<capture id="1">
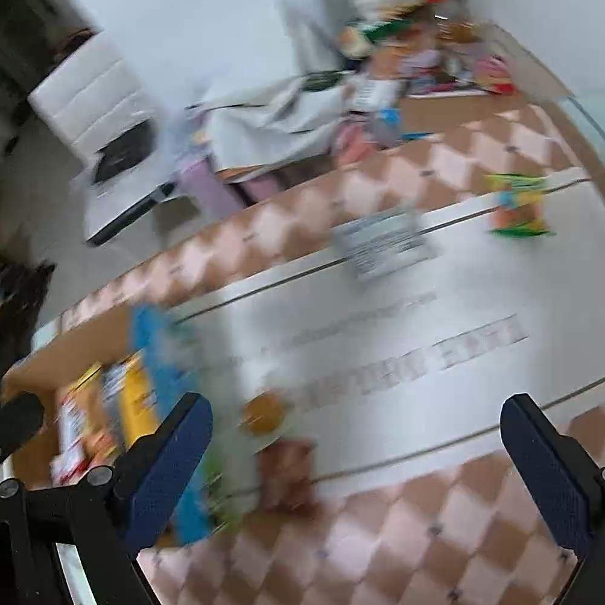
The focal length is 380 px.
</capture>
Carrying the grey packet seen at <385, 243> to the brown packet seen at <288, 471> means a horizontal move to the left in the frame.
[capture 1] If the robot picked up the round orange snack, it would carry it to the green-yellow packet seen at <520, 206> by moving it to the right in the frame.
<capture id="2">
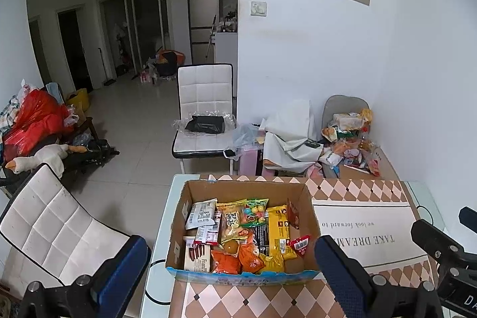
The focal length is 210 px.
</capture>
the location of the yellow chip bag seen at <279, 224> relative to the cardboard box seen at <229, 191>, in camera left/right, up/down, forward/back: 131 mm to the right, 85 mm down and 43 mm back
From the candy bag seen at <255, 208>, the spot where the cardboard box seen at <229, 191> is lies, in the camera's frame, 69 mm to the left, 43 mm up and 24 mm forward.
